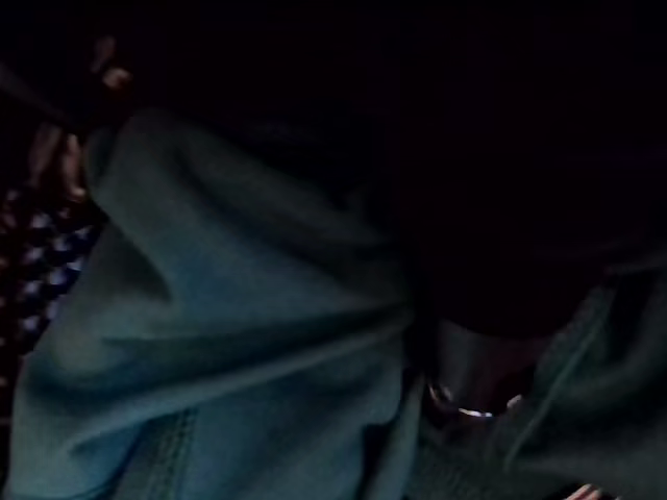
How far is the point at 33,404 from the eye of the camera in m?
0.062

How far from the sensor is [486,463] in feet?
0.269

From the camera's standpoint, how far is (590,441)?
0.077 m

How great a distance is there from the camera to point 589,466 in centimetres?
7.7

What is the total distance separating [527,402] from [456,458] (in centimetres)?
2.4

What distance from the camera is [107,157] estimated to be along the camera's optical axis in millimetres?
63

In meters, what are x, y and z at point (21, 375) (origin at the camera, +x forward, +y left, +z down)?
(0.064, 0.066, 0.024)

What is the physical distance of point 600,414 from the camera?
0.078 m

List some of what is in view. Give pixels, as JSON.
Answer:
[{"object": "patterned cloth", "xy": [36, 240]}]

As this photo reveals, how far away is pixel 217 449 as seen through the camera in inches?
2.58

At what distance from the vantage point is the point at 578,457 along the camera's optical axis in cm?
7.7

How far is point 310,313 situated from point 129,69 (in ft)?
0.194

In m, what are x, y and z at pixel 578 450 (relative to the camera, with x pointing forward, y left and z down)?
(0.078, -0.059, 0.047)
